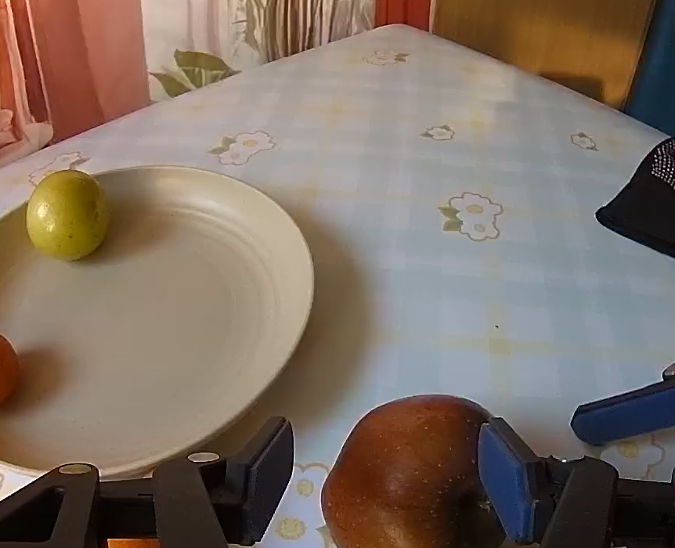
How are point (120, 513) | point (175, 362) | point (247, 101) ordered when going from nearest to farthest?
1. point (120, 513)
2. point (175, 362)
3. point (247, 101)

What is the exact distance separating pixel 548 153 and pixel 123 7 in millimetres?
403

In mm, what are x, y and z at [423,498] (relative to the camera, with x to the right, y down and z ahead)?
(21, 58, 142)

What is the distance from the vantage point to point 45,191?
278 mm

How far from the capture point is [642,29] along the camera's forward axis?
71.2 centimetres

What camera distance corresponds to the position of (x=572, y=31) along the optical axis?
731 millimetres

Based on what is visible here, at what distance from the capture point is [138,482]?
0.099m

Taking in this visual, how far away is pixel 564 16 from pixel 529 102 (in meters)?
0.365

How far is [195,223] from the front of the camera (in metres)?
0.322

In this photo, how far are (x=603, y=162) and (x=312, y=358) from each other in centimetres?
27.3

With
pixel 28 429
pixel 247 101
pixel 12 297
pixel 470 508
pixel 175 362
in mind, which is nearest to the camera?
pixel 470 508

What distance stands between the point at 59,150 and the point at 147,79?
18.8cm

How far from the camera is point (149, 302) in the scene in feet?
0.920

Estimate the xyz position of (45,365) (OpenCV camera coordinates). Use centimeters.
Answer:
(-13.7, 4.1, 24.9)

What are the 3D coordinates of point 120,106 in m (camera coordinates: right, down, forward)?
(-0.224, -0.171, 0.556)

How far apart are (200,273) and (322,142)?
151mm

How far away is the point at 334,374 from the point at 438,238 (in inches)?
4.36

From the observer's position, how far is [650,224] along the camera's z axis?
1.059ft

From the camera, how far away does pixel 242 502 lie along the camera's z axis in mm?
101

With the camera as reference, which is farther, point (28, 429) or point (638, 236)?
point (638, 236)

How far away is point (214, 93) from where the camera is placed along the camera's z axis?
0.465 meters

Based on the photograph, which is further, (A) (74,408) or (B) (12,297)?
(B) (12,297)
